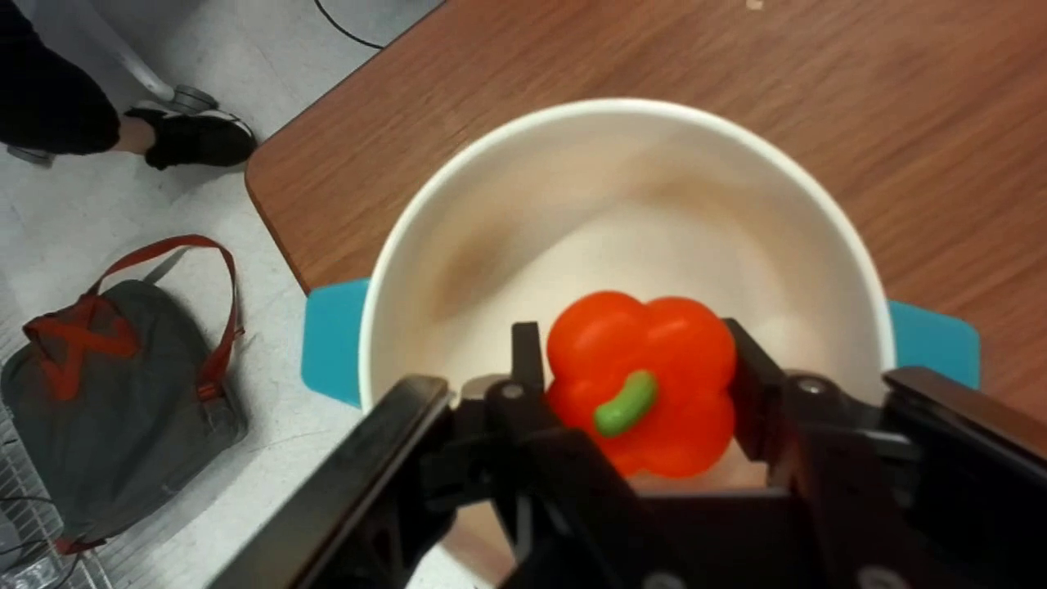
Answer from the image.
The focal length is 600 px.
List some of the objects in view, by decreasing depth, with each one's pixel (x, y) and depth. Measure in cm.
black shoe: [213, 137]; 99.3 cm
gray bag: [116, 398]; 91.6 cm

